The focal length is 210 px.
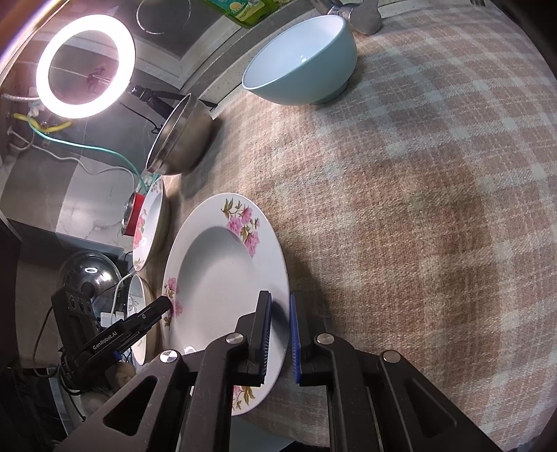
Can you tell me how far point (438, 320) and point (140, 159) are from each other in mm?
827

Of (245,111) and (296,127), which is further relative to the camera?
(245,111)

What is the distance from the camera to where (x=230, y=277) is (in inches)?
7.33

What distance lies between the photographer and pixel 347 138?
0.14 metres

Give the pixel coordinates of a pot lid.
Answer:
(88,275)

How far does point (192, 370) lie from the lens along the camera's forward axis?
0.06 metres

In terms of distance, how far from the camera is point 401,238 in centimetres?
10.9

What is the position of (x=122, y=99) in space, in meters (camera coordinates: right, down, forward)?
(-0.402, -0.364, 0.344)

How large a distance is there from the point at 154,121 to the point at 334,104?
540 mm

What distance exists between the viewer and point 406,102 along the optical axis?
0.11 m

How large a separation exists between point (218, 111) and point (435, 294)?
0.51m

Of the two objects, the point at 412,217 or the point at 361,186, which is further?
the point at 361,186

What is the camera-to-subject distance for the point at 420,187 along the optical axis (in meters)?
0.10

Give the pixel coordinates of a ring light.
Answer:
[85, 66]

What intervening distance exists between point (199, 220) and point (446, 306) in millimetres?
221

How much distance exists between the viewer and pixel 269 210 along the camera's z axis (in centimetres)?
18.0

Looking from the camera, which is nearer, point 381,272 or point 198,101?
point 381,272

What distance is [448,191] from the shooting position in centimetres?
9.3

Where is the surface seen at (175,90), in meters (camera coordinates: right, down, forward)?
(-0.304, -0.443, 0.458)
